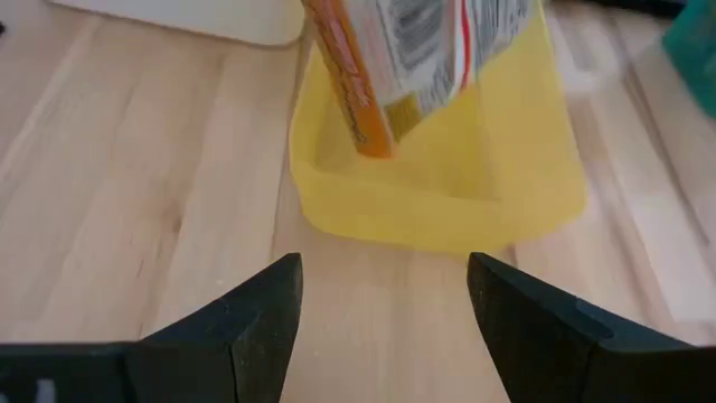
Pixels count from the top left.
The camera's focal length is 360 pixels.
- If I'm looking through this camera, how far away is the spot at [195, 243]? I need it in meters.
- Approx. 0.180 m.
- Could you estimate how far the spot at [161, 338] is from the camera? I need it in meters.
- Approx. 0.059 m.
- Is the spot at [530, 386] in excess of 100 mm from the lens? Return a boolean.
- False
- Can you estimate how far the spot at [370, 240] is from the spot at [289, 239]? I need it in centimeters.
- Approx. 4.3 cm.
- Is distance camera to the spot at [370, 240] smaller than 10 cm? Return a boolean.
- False
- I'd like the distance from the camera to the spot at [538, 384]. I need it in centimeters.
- Approx. 7.3 cm.
